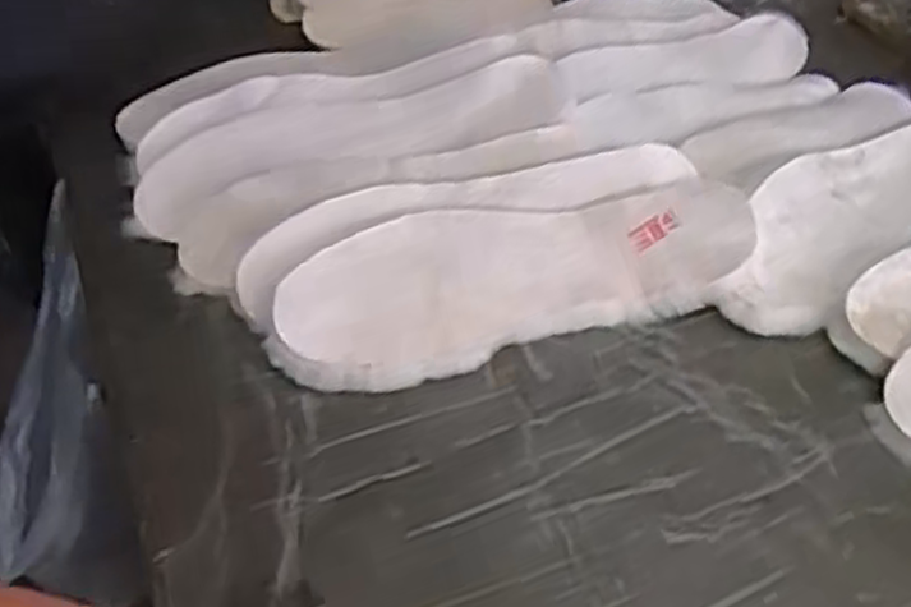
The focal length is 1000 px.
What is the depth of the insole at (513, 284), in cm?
58.6
